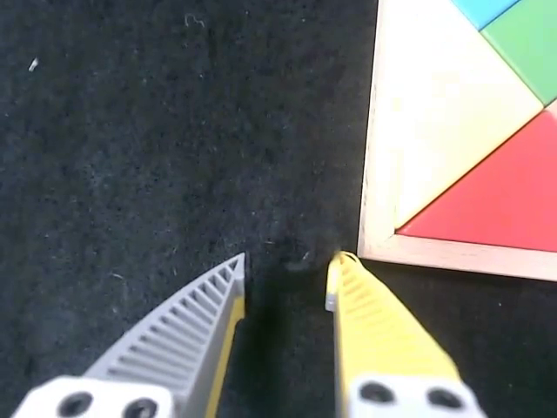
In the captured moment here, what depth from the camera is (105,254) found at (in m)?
0.14

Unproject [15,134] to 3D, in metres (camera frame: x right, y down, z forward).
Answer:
(-0.092, -0.025, 0.144)

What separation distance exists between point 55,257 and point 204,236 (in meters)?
0.05

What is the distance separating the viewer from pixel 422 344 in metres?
0.09

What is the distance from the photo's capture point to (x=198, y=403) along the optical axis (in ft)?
0.26

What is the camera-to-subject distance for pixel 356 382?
7.4 cm

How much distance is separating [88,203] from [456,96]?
13.6cm

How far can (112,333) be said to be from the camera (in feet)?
0.45

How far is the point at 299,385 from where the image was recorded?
13.4cm

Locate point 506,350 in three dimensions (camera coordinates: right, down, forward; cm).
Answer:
(8.1, 5.0, 13.5)

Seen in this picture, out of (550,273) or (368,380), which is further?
(550,273)

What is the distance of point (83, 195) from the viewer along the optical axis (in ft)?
0.46

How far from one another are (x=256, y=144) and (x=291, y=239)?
3.7 cm

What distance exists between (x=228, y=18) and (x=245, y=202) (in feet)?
0.23

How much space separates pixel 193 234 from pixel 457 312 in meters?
0.10

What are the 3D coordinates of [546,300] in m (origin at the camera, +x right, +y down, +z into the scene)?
(0.095, 0.033, 0.136)

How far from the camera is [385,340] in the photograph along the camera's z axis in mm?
90

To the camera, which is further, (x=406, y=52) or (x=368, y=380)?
(x=406, y=52)

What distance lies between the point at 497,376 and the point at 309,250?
0.08 metres

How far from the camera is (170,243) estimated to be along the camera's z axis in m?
0.14

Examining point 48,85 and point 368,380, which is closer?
point 368,380
